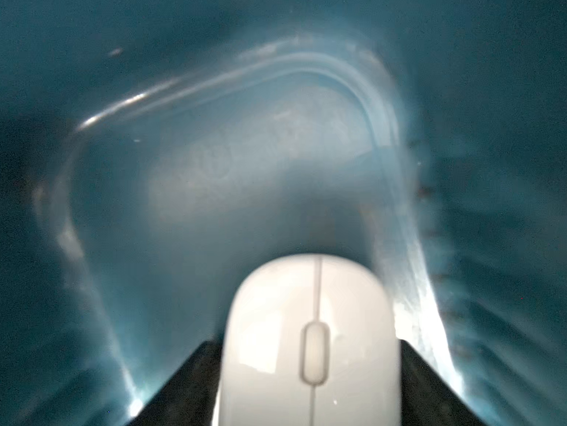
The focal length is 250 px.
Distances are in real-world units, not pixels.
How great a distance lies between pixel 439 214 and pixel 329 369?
61mm

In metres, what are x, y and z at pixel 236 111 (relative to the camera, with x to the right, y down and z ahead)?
(-0.016, -0.033, 0.086)

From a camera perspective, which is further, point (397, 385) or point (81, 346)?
point (81, 346)

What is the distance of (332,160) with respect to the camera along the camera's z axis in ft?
0.279

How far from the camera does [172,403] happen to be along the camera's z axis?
0.218 ft

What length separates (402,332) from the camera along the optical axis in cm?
9.1

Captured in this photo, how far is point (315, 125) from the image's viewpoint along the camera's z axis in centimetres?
8.4

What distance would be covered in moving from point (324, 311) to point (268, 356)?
0.78 inches

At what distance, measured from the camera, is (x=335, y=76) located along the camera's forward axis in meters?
0.083

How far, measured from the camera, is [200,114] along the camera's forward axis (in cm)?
8.7

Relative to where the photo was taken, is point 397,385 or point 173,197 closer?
point 397,385

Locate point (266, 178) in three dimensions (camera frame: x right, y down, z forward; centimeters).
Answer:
(-0.5, -1.1, 8.8)

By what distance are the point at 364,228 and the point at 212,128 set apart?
0.063 meters

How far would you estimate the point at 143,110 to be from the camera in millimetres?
90

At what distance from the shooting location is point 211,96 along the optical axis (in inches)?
3.41

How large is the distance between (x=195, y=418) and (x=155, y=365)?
3.2 cm

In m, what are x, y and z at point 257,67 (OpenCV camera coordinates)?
(-0.008, -0.047, 0.085)

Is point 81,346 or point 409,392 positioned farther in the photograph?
point 81,346

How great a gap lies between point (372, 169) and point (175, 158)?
6.9 cm

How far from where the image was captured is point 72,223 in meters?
0.096
